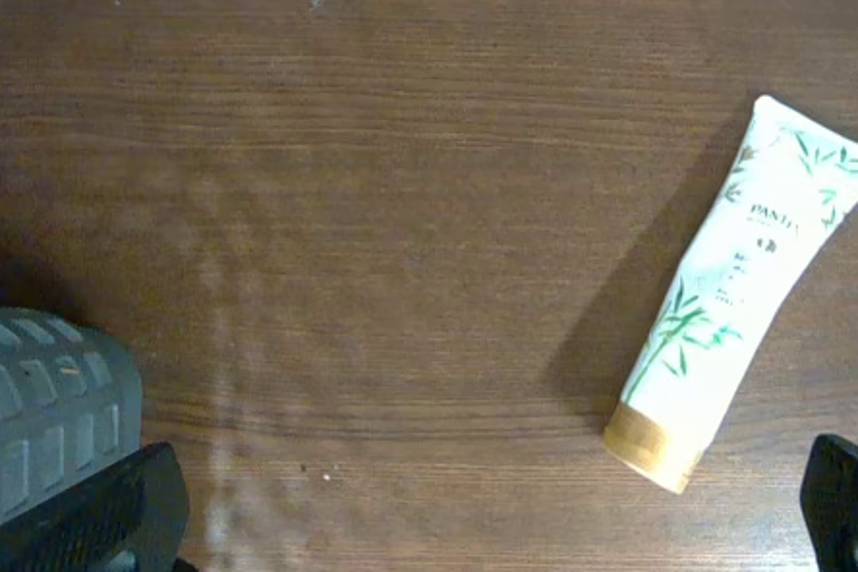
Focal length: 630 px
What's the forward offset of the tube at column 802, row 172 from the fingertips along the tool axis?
Approximately 0.248 meters
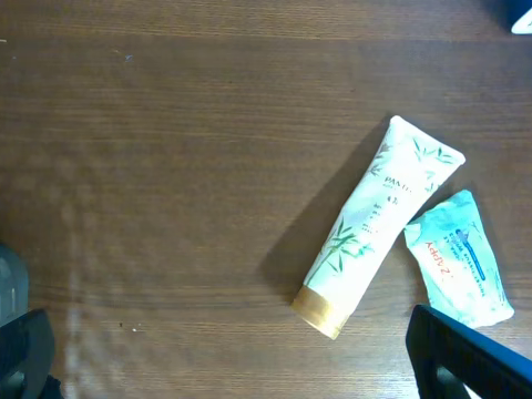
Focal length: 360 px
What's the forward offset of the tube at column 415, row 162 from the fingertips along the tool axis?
Approximately 0.243 meters
